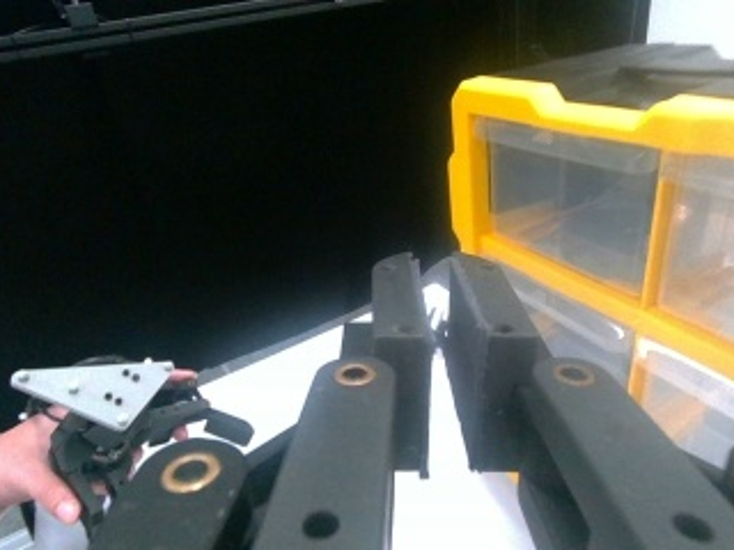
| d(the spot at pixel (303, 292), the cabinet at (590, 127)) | 111.5 cm |
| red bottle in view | false |
